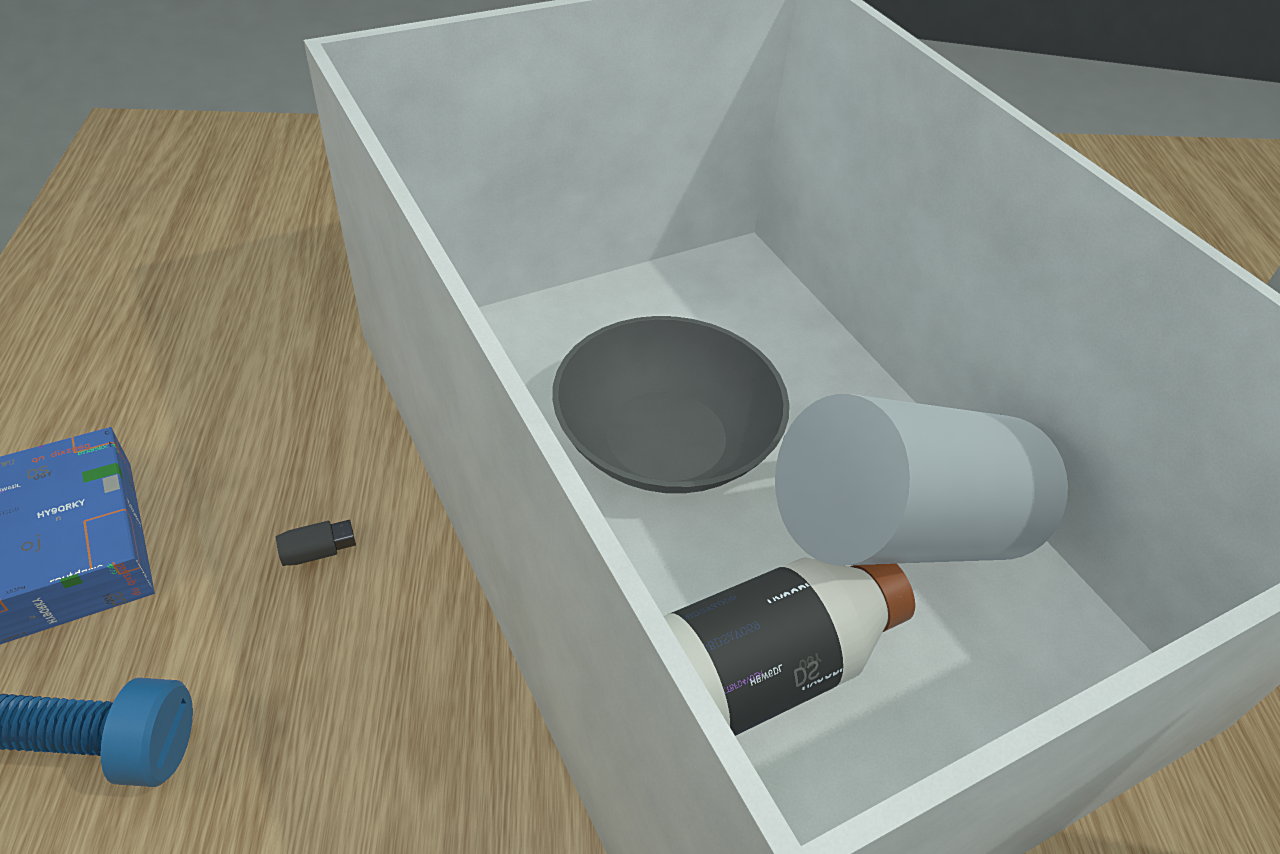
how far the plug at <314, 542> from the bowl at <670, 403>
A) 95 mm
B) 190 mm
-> B) 190 mm
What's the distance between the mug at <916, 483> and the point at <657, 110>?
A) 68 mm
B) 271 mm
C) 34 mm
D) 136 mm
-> B) 271 mm
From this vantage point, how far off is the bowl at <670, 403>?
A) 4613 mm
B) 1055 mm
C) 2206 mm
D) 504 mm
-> D) 504 mm
